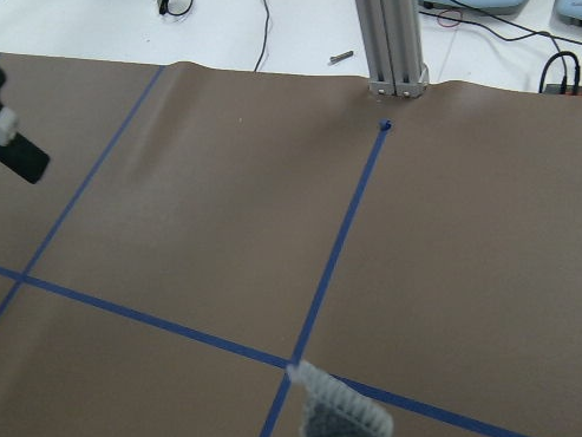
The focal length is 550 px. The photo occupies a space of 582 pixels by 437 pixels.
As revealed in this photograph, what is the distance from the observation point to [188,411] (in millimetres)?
547

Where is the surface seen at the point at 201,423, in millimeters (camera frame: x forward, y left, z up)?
(536, 89, -204)

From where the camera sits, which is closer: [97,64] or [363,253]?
[363,253]

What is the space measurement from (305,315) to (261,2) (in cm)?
76.0

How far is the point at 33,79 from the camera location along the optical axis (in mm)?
981

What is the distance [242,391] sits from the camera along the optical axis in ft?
1.783

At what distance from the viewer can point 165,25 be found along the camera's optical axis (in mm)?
1156

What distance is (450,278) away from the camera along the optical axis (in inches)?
21.74

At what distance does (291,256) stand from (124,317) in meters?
0.208

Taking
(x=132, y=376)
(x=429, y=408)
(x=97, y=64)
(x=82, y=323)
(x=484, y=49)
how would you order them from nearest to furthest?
1. (x=429, y=408)
2. (x=132, y=376)
3. (x=82, y=323)
4. (x=484, y=49)
5. (x=97, y=64)

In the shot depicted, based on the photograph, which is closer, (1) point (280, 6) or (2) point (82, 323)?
(2) point (82, 323)

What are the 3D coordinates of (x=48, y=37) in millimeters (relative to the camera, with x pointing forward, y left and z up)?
(1267, 554, 414)

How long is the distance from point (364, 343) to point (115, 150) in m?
0.485

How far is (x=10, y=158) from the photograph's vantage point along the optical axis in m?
0.347

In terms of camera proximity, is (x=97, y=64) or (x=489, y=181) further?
(x=97, y=64)

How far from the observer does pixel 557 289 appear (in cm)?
51.5

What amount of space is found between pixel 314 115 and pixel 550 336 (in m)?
0.402

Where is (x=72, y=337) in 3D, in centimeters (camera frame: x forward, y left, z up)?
(63.9, 25.7, -14.0)

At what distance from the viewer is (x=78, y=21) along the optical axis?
4.154 feet

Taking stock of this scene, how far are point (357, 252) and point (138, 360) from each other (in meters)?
0.269

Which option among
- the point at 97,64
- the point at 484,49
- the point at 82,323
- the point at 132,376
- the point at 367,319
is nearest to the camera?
the point at 367,319

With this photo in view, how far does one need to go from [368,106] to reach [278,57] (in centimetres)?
33.8

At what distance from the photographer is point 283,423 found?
1.686 ft
